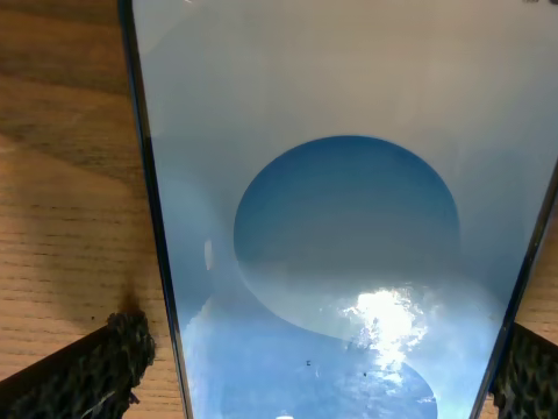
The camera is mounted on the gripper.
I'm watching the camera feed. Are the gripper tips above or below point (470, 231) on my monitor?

below

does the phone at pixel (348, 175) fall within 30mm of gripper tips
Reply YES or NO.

NO

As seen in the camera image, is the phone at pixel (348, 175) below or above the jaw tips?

above

